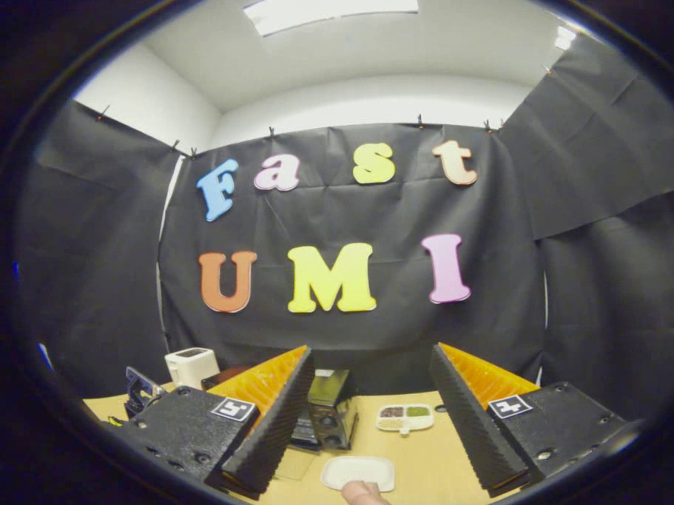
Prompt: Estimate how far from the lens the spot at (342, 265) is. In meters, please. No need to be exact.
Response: Around 0.95 m.

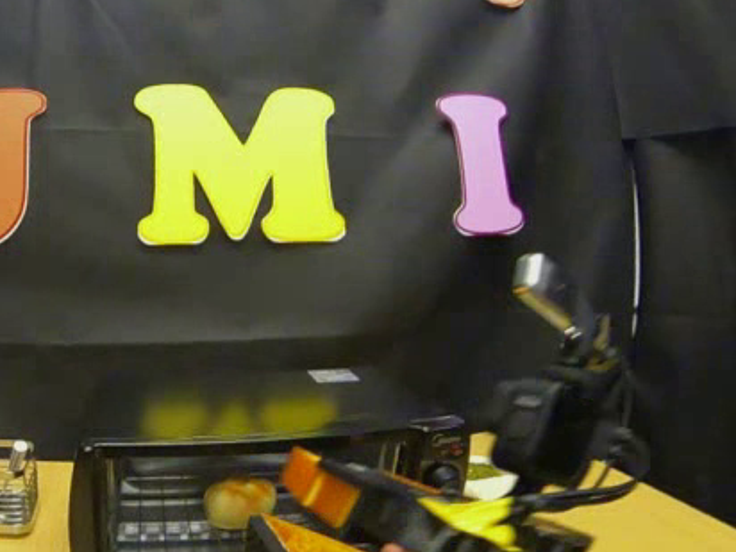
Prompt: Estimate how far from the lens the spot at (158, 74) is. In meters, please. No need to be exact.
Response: Around 0.77 m.

